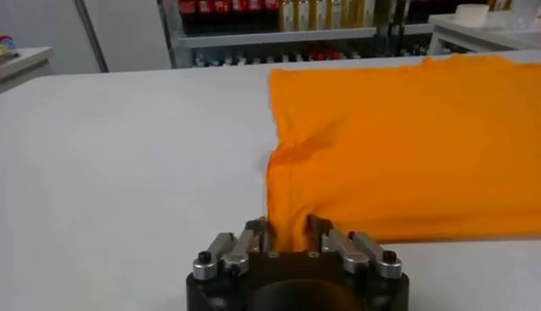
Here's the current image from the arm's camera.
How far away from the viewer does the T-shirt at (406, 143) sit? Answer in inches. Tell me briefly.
The range from the camera to the T-shirt at (406, 143) is 13.1in.

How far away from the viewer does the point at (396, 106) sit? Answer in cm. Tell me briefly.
The range from the camera to the point at (396, 106) is 42.1cm.

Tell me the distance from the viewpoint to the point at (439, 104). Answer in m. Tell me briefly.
The z-distance from the camera to the point at (439, 104) is 0.421m.

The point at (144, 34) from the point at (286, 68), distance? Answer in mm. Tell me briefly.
From the point at (144, 34) to the point at (286, 68) it is 1488mm.

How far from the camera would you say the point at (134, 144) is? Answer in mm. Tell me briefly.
The distance from the camera to the point at (134, 144) is 369mm.

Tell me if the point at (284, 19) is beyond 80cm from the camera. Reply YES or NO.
YES

